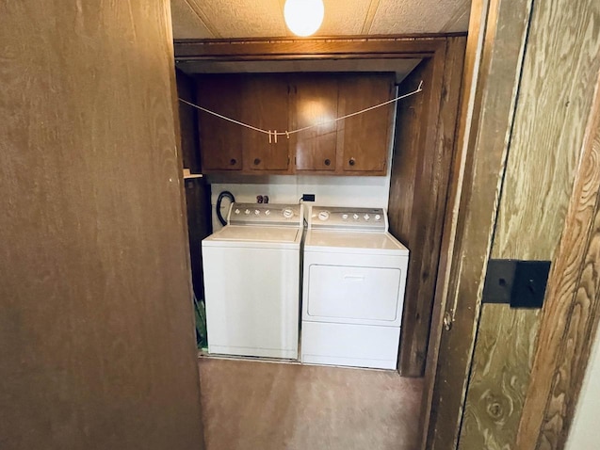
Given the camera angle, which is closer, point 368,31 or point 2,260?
point 2,260

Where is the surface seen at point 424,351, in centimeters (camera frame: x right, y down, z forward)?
(90, 92, 193)

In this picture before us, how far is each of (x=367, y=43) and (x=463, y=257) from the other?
4.84 feet

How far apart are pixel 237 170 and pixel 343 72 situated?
1.15 m

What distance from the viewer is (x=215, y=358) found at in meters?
2.13

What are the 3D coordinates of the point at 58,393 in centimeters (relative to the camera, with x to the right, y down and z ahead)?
(-46, 32, 51)

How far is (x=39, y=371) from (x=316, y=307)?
166cm

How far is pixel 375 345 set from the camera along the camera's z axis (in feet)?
6.56

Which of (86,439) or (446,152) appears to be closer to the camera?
(86,439)

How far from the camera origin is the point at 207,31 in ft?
5.14

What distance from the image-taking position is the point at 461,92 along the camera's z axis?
5.16 feet

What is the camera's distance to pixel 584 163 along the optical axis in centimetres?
60

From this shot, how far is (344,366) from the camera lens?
2056 mm

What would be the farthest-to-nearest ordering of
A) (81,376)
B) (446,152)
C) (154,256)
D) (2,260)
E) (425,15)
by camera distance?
(446,152) > (425,15) > (154,256) > (81,376) > (2,260)

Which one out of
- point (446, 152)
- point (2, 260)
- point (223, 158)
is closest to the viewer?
point (2, 260)

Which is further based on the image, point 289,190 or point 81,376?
point 289,190

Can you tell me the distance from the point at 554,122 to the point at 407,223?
1418 mm

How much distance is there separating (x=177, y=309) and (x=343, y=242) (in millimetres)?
1376

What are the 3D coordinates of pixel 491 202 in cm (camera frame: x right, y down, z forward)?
(46, -5, 64)

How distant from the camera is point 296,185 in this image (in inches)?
102

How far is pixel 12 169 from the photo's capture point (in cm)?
42

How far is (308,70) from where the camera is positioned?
207cm

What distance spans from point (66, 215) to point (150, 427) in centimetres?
66
